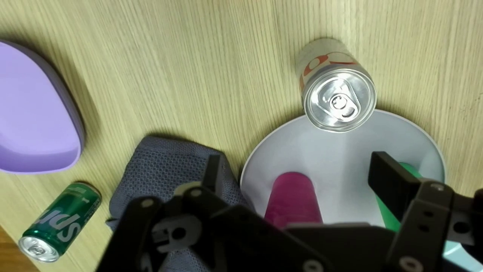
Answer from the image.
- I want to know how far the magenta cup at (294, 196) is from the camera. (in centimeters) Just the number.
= 33.3
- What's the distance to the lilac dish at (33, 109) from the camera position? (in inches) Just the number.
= 15.0
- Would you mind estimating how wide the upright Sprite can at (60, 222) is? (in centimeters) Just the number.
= 5.7
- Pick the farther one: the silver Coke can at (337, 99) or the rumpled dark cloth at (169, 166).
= rumpled dark cloth
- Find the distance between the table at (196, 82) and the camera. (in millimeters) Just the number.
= 339
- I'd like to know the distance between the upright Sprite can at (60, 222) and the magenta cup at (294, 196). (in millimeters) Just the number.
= 319
